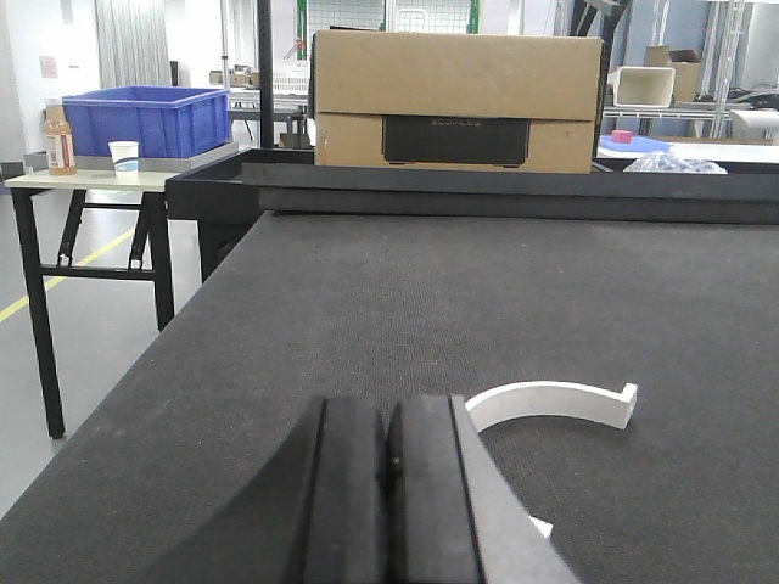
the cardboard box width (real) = 0.21 meters
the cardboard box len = 0.45 meters
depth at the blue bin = 1.50 meters
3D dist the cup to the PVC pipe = 1.28 meters
